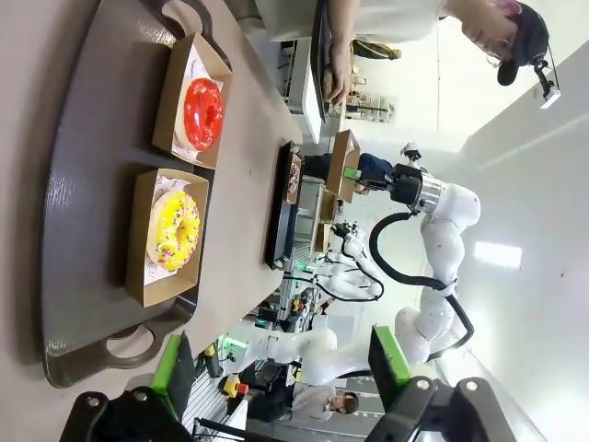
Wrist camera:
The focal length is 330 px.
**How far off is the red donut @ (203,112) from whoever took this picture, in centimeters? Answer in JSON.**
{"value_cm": 38.4}

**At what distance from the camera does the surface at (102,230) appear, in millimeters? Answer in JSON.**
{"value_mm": 291}

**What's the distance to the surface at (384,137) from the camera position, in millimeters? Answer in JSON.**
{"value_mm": 4713}

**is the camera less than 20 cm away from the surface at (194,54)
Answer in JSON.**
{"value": false}

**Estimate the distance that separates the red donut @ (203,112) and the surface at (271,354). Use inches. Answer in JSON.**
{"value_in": 37.2}

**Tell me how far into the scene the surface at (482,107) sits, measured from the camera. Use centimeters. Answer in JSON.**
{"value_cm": 412.6}

